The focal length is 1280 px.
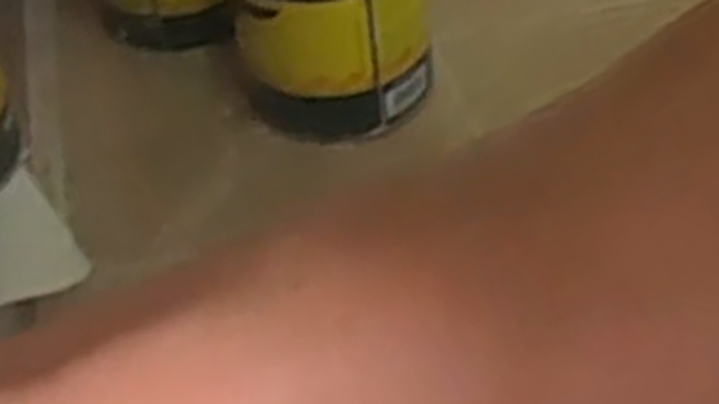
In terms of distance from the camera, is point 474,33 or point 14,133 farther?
point 474,33

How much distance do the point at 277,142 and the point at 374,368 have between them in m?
0.84

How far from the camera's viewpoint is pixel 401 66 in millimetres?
1034

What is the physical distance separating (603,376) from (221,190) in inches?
32.01

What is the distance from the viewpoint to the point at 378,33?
1.00 m

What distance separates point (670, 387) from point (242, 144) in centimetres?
83.3

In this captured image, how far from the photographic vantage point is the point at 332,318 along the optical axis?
20.9cm

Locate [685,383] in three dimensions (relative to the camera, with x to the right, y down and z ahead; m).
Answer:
(0.061, 0.034, 0.239)

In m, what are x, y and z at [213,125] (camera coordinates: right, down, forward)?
(-0.121, -0.064, 1.067)

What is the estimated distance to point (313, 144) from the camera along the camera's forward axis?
1.05 metres

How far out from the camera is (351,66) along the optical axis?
1008 millimetres

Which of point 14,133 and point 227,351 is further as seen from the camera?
point 14,133

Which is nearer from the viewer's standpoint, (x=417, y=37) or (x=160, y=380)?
(x=160, y=380)

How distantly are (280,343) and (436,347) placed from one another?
0.03 meters

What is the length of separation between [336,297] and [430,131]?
930 mm

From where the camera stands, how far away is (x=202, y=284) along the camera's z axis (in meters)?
0.20

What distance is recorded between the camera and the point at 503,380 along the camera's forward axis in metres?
0.23

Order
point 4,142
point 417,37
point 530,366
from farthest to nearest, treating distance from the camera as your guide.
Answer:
point 417,37 → point 4,142 → point 530,366

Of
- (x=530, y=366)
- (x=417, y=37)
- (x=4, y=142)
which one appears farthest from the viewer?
(x=417, y=37)

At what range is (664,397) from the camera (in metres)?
0.24

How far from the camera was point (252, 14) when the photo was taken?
0.98 m

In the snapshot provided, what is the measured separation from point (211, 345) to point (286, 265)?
1.9cm

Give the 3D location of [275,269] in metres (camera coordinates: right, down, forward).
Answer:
(-0.013, 0.011, 0.207)
